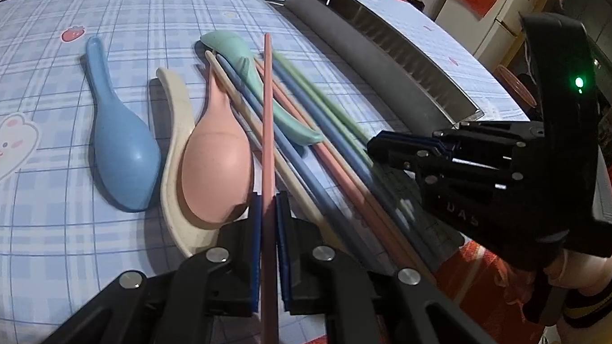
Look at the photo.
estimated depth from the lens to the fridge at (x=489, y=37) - 1.298 metres
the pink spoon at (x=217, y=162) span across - 0.034 metres
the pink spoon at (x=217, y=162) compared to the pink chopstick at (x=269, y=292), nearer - the pink chopstick
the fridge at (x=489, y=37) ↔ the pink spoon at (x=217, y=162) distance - 2.008 metres
